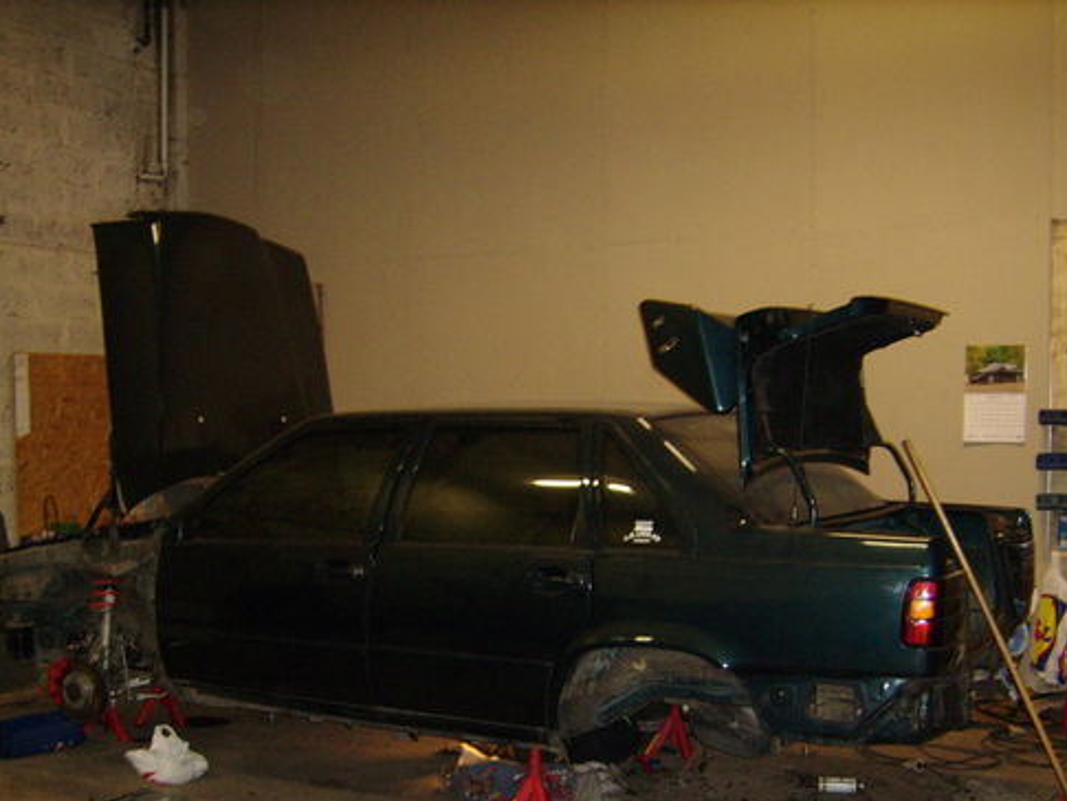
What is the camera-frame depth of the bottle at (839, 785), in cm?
566.3
